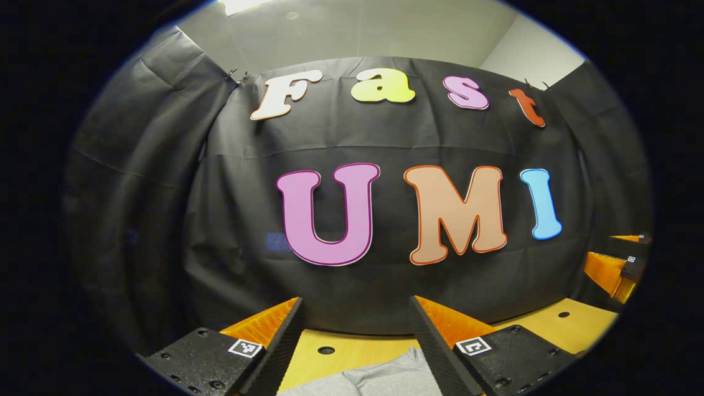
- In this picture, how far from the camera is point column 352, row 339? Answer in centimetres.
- 48.6 centimetres
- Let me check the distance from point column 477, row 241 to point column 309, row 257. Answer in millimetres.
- 487 millimetres
